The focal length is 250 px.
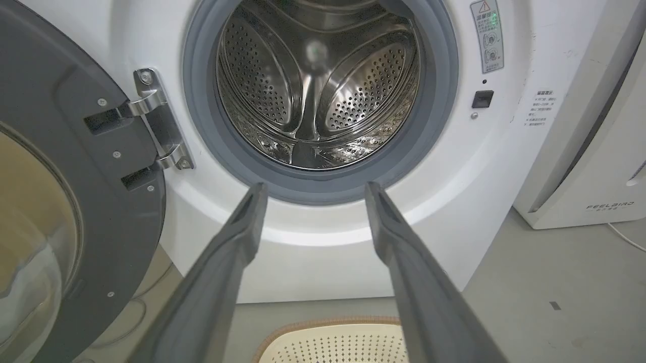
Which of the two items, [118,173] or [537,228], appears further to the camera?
[537,228]

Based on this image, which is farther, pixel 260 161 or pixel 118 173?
pixel 260 161

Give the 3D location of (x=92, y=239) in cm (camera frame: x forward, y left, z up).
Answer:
(28.1, 26.6, -7.5)

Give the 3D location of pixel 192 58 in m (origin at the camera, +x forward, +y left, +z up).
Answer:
(0.281, 0.147, 0.137)

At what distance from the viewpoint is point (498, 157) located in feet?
1.12

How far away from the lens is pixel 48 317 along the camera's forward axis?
0.21m

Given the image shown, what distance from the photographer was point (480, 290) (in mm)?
591

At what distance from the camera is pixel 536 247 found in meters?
0.67

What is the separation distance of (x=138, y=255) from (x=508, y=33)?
53.6 cm

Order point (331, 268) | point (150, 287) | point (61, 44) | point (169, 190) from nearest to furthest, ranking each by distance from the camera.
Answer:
point (61, 44)
point (169, 190)
point (331, 268)
point (150, 287)

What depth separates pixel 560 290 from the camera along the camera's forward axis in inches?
22.37

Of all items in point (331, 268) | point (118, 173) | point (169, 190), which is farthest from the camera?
point (331, 268)

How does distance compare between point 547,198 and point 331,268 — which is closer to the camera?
point 331,268

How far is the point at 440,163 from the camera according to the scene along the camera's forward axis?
1.219 ft

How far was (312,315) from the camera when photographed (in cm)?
56.6

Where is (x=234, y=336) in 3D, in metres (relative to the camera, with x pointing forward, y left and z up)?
(0.546, 0.190, -0.361)

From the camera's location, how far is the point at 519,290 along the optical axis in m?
0.58

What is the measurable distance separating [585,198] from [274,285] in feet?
2.71

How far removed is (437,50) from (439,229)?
0.29 metres

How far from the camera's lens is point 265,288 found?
0.54 meters

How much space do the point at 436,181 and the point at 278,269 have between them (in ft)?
1.11

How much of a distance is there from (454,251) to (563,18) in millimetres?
384

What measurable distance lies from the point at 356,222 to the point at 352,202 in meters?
0.05
